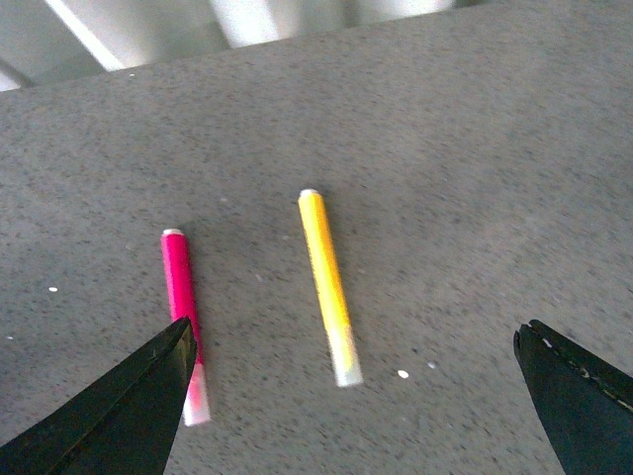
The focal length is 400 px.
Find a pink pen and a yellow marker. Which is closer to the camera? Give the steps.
Pink pen: pixel (172, 239), depth ≈ 28.3 cm
Yellow marker: pixel (346, 363), depth ≈ 24.6 cm
Comparison: 24.6 < 28.3
Closer to the camera: yellow marker
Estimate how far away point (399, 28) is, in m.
0.325
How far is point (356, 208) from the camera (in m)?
0.283
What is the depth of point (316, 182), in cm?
29.4
